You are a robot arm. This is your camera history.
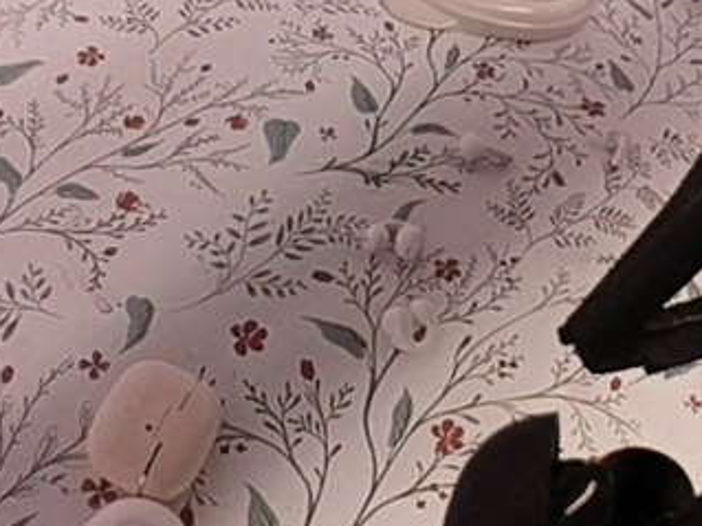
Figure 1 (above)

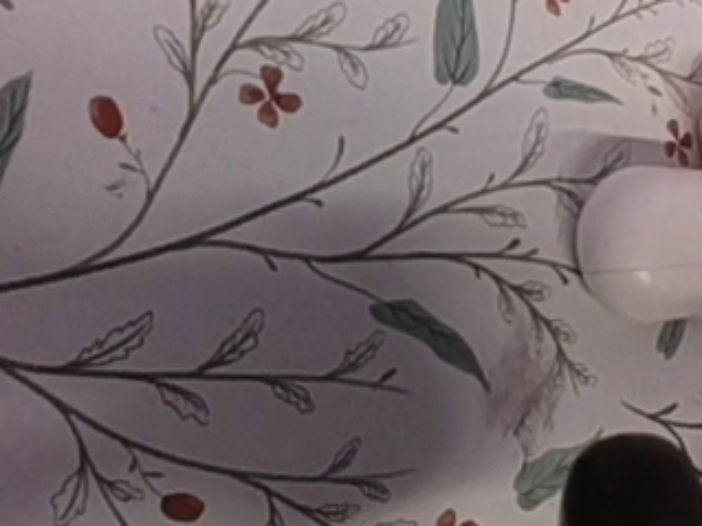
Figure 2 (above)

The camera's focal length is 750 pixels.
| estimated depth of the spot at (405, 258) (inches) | 6.2 |
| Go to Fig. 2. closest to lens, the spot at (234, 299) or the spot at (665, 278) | spot at (234, 299) |
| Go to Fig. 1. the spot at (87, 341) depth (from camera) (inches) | 12.2 |
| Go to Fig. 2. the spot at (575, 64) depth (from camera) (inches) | 7.3 |
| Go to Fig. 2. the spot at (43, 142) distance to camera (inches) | 4.9 |
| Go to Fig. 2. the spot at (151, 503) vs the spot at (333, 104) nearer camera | spot at (151, 503) |
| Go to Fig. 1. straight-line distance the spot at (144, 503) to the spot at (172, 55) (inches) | 10.2 |
